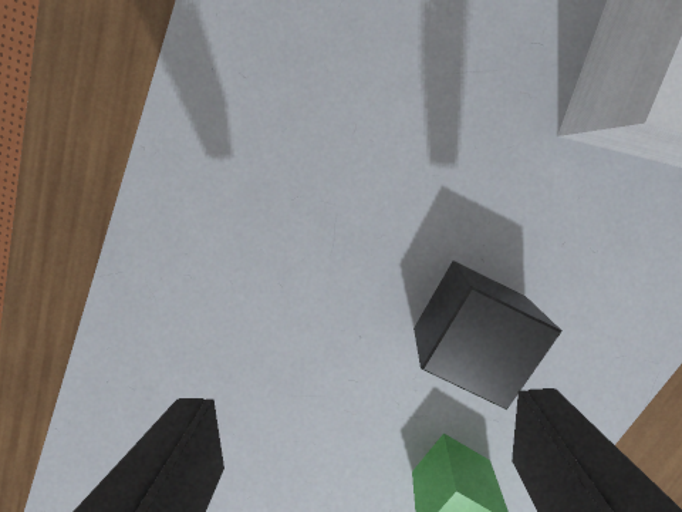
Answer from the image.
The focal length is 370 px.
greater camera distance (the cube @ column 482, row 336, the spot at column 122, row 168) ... The spot at column 122, row 168.
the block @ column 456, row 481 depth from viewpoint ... 15.8 cm.
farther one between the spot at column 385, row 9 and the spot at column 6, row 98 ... The spot at column 6, row 98.
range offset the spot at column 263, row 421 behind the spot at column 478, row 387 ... 5.9 cm.
